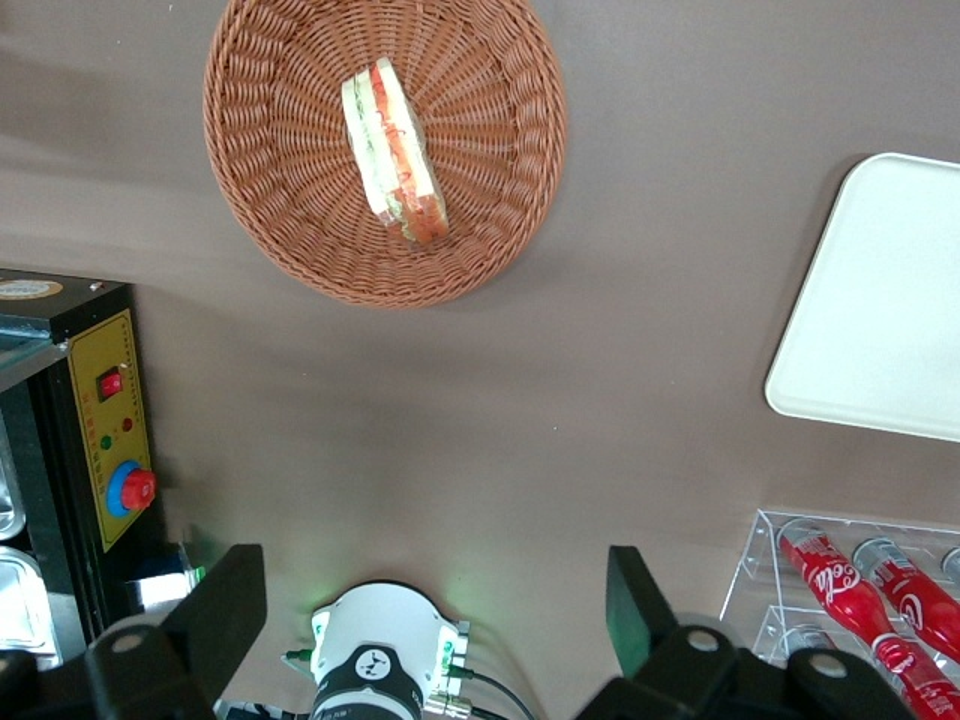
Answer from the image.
Question: How far is it from the fingertips to the triangular white-bread sandwich at (387, 143), in centimeters?
Answer: 36 centimeters.

